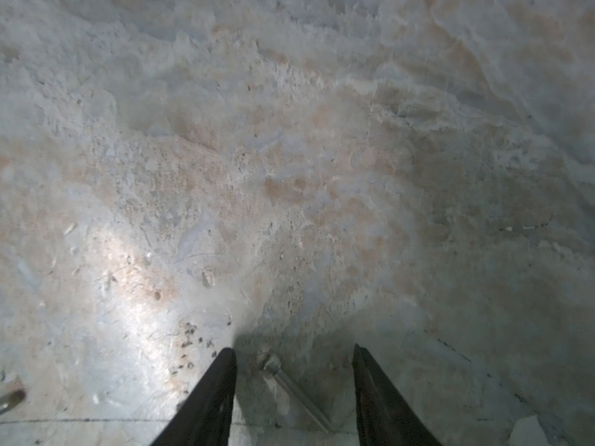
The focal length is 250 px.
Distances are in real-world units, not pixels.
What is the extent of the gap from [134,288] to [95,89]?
0.07 meters

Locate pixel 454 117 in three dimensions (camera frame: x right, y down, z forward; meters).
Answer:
(0.066, -0.042, 0.109)

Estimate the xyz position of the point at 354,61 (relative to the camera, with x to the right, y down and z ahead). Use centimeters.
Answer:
(2.4, -6.3, 10.5)

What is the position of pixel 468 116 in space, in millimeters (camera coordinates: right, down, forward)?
(72, -42, 110)

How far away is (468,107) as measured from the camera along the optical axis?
0.360 ft

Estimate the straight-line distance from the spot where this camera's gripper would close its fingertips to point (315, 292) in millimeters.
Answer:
27

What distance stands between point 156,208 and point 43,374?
72mm

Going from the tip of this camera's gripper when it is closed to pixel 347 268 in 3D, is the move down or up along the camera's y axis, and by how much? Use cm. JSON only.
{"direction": "up", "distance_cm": 3.2}

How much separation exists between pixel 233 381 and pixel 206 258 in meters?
0.04

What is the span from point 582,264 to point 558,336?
31mm

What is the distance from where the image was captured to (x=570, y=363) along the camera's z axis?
11.3 centimetres

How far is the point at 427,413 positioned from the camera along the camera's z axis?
0.348 ft

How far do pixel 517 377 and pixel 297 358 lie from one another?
9.3 centimetres

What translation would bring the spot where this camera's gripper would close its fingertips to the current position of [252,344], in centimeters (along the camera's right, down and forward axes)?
(-1.4, -0.5, 0.4)

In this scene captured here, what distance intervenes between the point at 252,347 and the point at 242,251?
0.118 ft

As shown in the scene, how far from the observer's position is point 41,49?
0.09 meters

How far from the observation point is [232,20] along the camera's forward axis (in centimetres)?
10.1

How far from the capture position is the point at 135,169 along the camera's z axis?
0.315 ft

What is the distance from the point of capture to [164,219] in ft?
0.32

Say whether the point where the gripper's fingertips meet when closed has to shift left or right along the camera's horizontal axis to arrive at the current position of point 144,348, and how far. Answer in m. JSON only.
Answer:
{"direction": "left", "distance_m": 0.056}

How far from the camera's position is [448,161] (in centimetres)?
10.8

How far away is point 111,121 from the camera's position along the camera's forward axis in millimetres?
95
